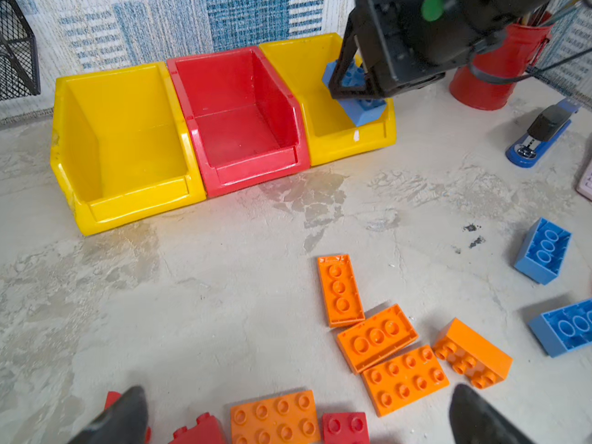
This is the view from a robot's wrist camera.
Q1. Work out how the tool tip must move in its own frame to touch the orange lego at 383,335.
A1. 7.7 cm to the right, then 11.4 cm down, then 13.5 cm forward

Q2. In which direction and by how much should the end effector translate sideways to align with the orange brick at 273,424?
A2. 1.6 cm to the left

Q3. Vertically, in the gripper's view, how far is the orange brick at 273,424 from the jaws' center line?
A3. 13.9 cm down

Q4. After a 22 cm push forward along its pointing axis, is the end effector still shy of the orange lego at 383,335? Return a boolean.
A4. False

